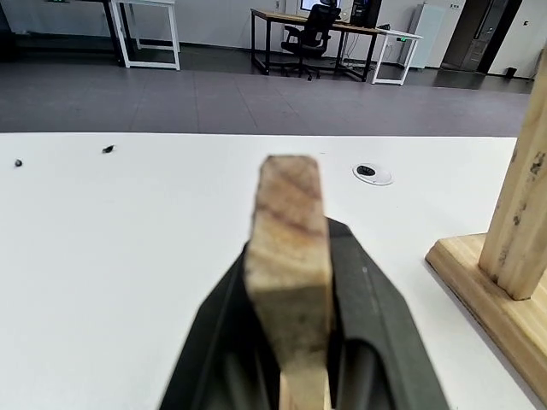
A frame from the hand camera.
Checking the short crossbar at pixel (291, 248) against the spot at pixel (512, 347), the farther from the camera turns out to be the spot at pixel (512, 347).
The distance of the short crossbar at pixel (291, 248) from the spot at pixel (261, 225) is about 1 cm.
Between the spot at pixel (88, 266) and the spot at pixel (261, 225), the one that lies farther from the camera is the spot at pixel (88, 266).
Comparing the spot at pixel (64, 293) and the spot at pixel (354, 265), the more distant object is the spot at pixel (64, 293).
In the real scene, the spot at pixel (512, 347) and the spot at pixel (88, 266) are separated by 31 cm, point to point.
